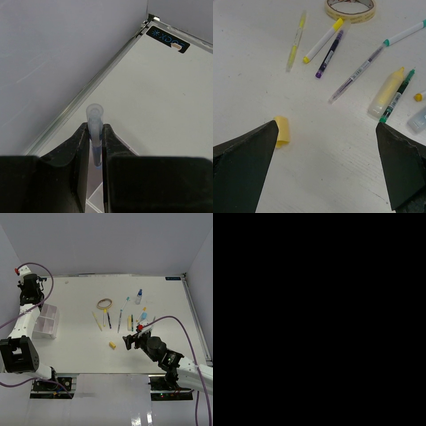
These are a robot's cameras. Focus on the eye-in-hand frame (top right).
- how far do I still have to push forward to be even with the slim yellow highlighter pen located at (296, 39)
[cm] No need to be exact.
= 24
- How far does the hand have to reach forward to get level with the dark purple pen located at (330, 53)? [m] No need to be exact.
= 0.20
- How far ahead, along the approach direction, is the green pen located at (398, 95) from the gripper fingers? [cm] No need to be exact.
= 12
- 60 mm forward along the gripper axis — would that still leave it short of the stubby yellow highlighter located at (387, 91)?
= Yes.
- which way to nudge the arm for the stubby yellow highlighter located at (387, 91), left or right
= right
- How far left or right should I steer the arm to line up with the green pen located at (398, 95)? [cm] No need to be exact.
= 11 to the right
